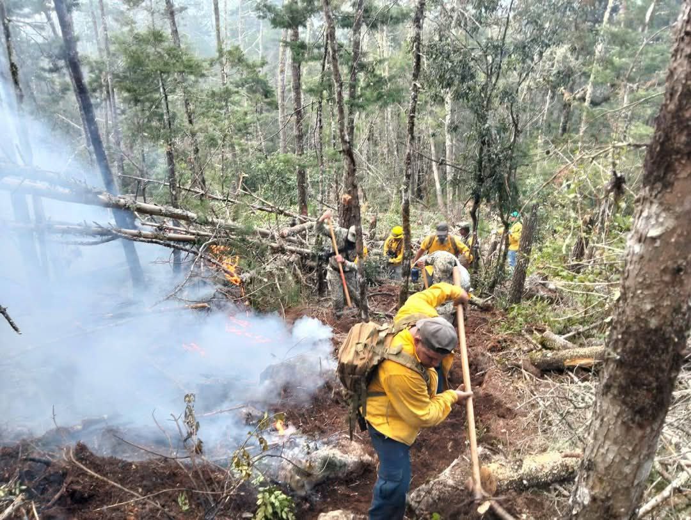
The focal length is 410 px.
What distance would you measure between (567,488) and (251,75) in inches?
637

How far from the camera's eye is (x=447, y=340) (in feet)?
9.37

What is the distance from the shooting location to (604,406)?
205 cm

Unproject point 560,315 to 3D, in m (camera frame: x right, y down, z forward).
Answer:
(3.26, 0.83, 6.16)

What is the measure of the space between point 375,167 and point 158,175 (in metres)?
11.6

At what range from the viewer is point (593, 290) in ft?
15.6

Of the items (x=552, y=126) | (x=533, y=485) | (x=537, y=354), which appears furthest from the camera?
(x=552, y=126)

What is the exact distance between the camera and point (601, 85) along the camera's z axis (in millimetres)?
19844

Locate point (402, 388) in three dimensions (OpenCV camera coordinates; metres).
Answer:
(0.43, 0.96, 3.03)

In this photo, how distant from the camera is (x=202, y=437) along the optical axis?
4.43 meters

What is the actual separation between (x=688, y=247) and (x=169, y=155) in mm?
11478

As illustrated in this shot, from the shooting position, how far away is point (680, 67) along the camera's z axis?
5.39ft

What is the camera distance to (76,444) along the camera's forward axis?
13.1 feet

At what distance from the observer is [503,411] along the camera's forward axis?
189 inches

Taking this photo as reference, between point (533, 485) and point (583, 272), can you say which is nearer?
point (533, 485)

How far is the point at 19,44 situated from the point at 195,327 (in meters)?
20.0

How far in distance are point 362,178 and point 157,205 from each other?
16.0 metres

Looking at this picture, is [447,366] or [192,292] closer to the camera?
[447,366]

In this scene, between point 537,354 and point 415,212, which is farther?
point 415,212

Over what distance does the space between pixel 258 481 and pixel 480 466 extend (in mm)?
1894

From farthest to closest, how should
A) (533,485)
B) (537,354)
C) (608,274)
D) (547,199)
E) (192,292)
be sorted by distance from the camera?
(192,292) > (547,199) > (537,354) > (608,274) > (533,485)

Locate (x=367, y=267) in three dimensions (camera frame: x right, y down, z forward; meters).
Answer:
(0.51, 0.16, 9.48)

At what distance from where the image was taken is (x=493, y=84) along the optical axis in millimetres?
8023
